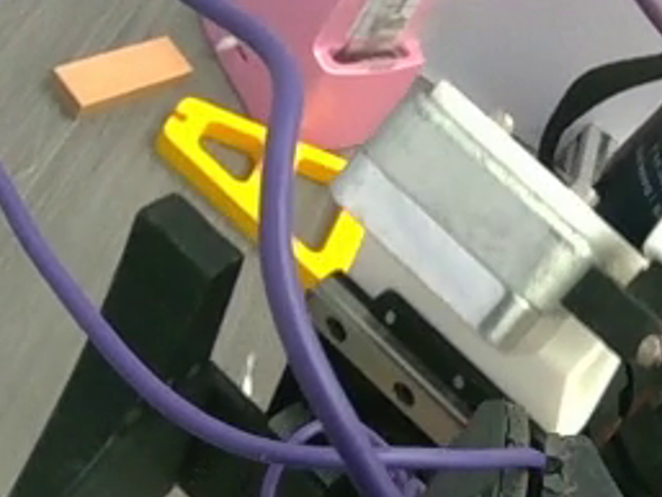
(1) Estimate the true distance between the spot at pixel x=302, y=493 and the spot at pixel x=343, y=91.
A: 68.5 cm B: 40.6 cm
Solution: B
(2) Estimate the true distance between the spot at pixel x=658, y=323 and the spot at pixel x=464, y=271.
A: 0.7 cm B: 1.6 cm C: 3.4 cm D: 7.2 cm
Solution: C
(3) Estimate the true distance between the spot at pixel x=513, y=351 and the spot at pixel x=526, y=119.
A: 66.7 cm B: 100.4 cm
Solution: A
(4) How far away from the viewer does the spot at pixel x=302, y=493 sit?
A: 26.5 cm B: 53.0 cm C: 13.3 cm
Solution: A
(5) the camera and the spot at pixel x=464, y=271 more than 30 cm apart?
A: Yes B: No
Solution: B
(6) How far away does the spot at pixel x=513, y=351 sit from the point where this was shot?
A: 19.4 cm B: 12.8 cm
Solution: A
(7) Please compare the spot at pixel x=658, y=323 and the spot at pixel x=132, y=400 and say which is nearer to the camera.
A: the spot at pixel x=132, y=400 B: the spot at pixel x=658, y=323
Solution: B
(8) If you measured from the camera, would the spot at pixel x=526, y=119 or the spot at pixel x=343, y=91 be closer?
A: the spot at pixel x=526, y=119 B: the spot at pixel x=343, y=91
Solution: B
